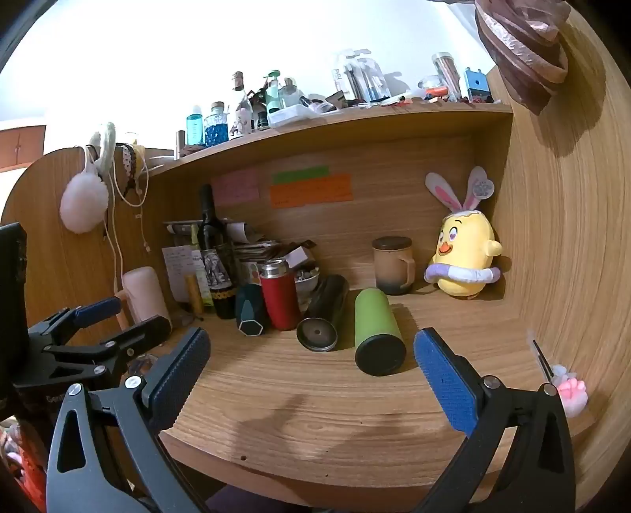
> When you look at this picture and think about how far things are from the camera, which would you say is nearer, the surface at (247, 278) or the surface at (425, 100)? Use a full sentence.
The nearer to the camera, of the surface at (247, 278) and the surface at (425, 100), is the surface at (425, 100).
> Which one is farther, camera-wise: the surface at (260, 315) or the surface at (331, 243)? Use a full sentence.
Between the surface at (260, 315) and the surface at (331, 243), the one lying at greater depth is the surface at (331, 243).
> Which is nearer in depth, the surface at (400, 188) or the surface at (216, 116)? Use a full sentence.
Of the surface at (400, 188) and the surface at (216, 116), the lower depth value goes to the surface at (216, 116).
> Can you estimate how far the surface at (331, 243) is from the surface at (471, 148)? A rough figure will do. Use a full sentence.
The direct distance between the surface at (471, 148) and the surface at (331, 243) works out to 431 millimeters.
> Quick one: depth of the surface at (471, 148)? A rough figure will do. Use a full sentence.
Along the camera's viewing axis, the surface at (471, 148) is 443 millimeters out.
